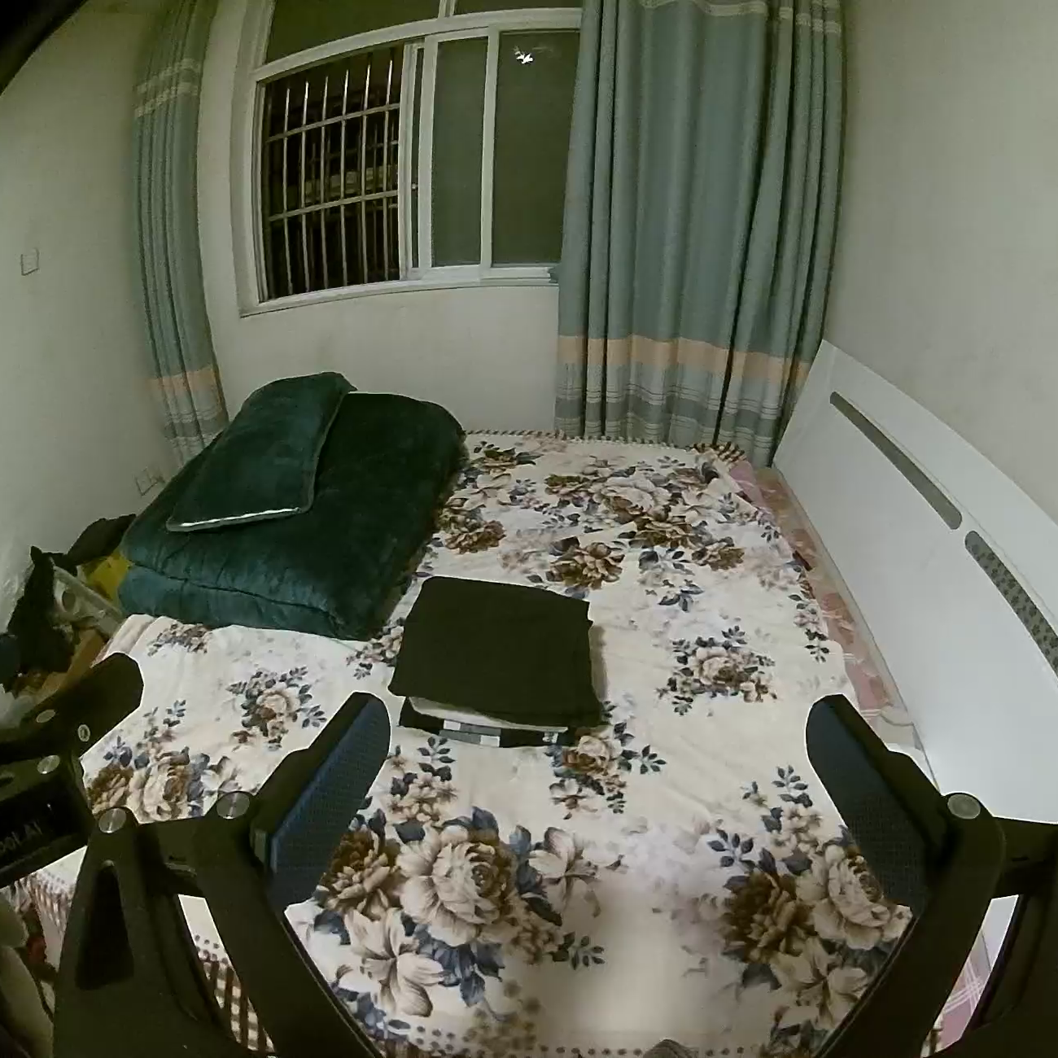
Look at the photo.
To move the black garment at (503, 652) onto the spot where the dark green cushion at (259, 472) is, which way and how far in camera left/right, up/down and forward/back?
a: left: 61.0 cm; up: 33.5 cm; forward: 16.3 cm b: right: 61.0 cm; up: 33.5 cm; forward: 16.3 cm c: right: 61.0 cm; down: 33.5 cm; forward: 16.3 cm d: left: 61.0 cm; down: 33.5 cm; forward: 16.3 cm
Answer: a: left: 61.0 cm; up: 33.5 cm; forward: 16.3 cm
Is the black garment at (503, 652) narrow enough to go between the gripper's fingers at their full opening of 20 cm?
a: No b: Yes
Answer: a: No
